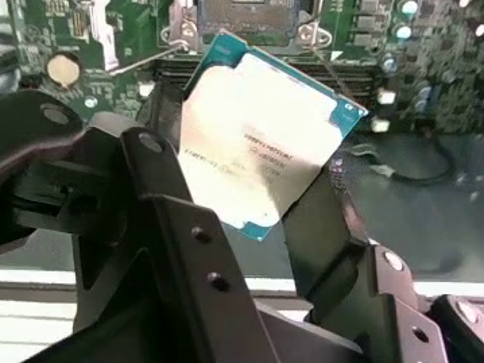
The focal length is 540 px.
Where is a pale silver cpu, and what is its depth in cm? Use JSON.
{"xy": [264, 141], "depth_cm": 14.5}
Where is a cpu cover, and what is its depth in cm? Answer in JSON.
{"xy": [131, 7], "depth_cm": 31.5}
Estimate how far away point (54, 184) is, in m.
0.101
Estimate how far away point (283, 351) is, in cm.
8.3
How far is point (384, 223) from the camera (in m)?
0.285
